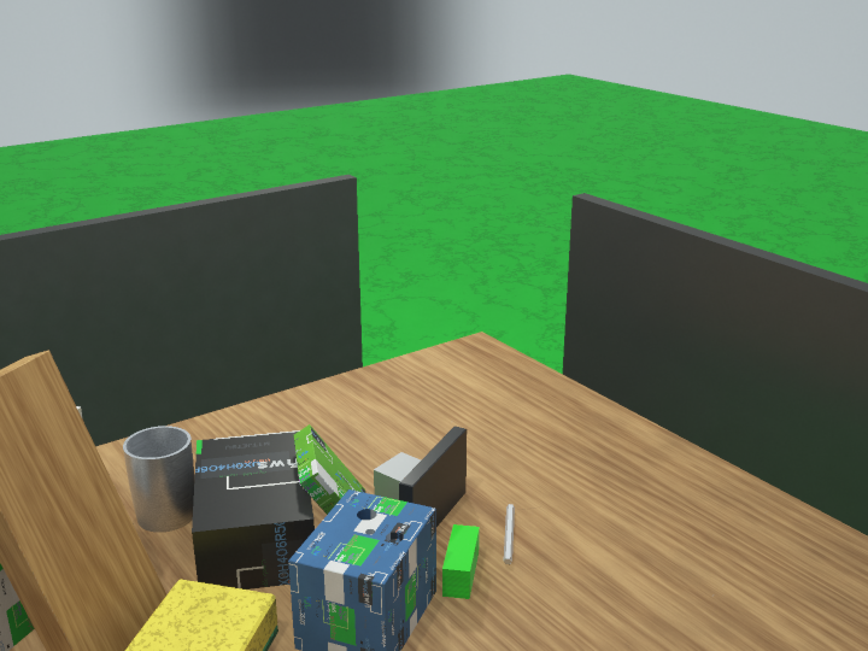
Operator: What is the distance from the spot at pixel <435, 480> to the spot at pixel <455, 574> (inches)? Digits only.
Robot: 3
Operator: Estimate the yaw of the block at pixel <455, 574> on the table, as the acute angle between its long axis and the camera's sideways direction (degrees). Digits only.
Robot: 81
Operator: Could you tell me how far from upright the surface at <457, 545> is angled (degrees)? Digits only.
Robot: 90
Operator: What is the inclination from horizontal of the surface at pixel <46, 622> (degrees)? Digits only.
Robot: 90
